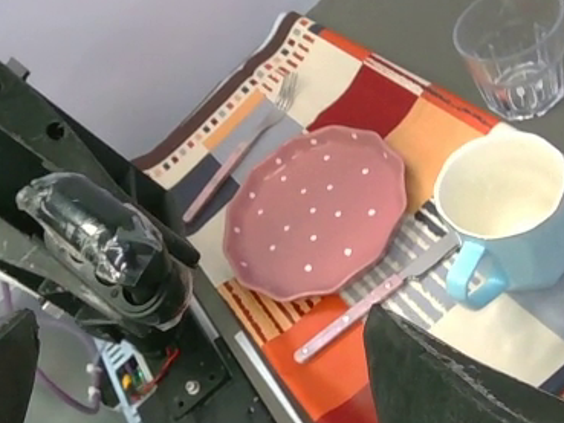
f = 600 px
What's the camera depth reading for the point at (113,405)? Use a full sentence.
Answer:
The point at (113,405) has a depth from the camera of 60.5 cm.
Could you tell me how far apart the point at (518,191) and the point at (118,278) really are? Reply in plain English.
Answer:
Straight-line distance, the point at (518,191) to the point at (118,278): 34.9 cm.
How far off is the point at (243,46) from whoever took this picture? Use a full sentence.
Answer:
From the look of it, the point at (243,46) is 82.5 cm from the camera.
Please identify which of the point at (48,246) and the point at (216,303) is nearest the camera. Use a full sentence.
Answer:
Looking at the point at (48,246) and the point at (216,303), the camera sits closer to the point at (48,246).
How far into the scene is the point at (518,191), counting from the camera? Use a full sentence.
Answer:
The range from the camera to the point at (518,191) is 44.7 cm.
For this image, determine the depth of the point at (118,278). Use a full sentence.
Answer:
The estimated depth of the point at (118,278) from the camera is 17.6 cm.
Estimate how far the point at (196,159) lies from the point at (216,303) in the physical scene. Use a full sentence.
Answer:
The segment joining the point at (216,303) and the point at (196,159) has a length of 21.5 cm.
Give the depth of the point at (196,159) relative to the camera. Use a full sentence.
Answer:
Along the camera's viewing axis, the point at (196,159) is 75.2 cm out.
